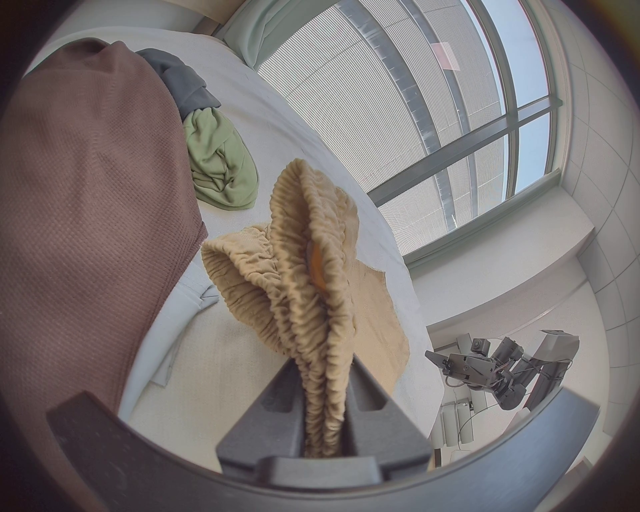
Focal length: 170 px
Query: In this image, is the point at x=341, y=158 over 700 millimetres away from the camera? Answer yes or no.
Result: yes
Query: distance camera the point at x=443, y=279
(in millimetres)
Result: roughly 1721 millimetres
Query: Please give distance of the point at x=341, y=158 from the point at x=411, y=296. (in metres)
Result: roughly 1.064 metres
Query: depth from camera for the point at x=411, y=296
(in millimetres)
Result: roughly 890 millimetres
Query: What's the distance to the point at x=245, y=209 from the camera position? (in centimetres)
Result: roughly 19.4 centimetres
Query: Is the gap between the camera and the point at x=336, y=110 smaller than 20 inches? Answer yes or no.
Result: no
